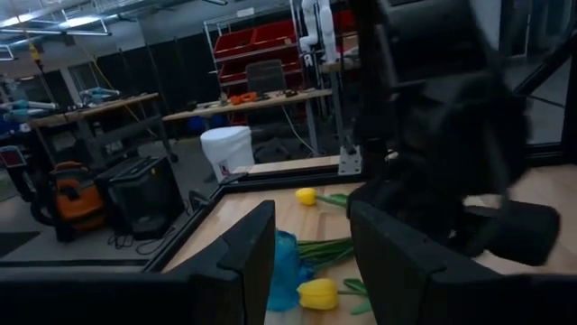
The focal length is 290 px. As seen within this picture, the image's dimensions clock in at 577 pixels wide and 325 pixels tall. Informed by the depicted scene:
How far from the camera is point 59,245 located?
240.5 centimetres

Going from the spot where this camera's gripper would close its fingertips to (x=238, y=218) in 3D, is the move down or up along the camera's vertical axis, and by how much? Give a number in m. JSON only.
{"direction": "down", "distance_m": 0.089}

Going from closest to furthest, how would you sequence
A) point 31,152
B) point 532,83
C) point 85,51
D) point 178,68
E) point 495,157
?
1. point 495,157
2. point 532,83
3. point 31,152
4. point 178,68
5. point 85,51

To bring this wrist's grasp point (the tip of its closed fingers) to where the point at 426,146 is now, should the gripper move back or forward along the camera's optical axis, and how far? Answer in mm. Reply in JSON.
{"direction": "forward", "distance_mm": 84}

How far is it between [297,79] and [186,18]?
221.0cm

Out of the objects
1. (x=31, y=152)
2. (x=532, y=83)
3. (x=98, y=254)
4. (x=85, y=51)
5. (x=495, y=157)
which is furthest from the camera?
(x=85, y=51)

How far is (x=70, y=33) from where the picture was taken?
468.8 cm

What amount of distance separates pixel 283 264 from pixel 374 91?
360 mm

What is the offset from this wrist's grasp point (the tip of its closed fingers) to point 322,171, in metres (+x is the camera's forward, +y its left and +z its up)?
(0.586, -0.066, 0.003)

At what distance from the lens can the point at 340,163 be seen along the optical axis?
0.70 meters

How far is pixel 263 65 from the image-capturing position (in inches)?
133.19

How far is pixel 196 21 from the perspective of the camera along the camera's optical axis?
432.5cm

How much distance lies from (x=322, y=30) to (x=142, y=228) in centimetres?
207.3

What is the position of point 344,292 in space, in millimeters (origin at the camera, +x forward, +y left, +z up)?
(361, -68, -159)

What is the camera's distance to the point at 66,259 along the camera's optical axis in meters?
2.17

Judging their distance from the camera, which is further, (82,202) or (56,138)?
(56,138)

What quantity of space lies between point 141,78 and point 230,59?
5.487 feet

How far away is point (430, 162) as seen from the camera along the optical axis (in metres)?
0.19

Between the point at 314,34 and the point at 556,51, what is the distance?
6.823ft

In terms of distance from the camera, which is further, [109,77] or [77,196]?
[109,77]

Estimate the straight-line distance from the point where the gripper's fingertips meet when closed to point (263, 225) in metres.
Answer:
0.03

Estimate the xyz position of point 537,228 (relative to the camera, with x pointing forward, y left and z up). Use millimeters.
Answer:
(217, -186, -48)

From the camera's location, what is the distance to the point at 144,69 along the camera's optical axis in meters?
4.31

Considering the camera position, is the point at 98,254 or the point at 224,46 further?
the point at 224,46

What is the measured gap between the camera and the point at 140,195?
2.19 meters

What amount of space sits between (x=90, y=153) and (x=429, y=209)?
360.3 cm

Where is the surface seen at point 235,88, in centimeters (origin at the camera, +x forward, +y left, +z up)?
(365.5, 68.5, 95.4)
